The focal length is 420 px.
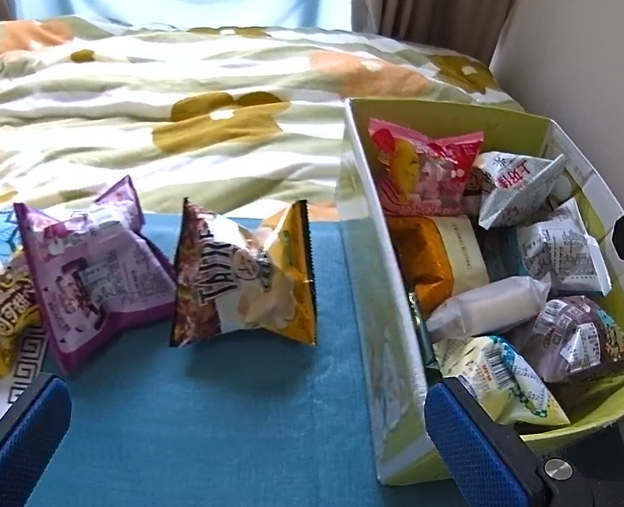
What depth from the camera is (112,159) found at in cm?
69.7

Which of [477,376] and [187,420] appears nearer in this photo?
[477,376]

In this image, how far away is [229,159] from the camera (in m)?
0.704

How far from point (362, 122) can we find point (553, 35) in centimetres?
104.2

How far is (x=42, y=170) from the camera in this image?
2.167 ft

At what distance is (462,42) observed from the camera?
129.7 centimetres

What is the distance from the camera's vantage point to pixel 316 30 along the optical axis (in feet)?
3.875

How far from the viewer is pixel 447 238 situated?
340 mm

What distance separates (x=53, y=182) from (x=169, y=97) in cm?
31.1

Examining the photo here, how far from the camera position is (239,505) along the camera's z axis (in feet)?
0.810

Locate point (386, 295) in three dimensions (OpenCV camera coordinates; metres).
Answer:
(0.046, 0.025, 0.253)

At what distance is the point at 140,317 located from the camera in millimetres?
313

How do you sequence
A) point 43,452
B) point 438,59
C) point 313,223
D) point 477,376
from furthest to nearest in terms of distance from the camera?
point 438,59 → point 313,223 → point 477,376 → point 43,452

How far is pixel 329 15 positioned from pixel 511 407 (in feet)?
4.777

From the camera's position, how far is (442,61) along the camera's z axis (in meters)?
1.135

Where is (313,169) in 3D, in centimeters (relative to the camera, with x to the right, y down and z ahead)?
(0.3, -14.3, 71.0)

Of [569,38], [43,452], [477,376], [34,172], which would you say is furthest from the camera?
[569,38]

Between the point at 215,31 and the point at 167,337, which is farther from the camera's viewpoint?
the point at 215,31

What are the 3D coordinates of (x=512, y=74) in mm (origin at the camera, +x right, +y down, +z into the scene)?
(683, -585, 1197)

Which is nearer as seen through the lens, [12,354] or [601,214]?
[12,354]

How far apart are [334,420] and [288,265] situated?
0.401 ft

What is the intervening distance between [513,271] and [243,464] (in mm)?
276

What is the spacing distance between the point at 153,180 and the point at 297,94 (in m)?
0.379
